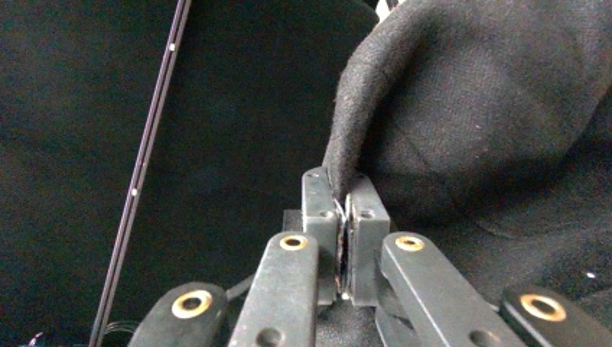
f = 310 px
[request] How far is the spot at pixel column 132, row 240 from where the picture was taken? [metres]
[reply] ~1.24 m
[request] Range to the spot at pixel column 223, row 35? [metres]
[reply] ~1.25 m
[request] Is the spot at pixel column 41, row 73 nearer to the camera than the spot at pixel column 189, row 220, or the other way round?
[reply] the spot at pixel column 41, row 73
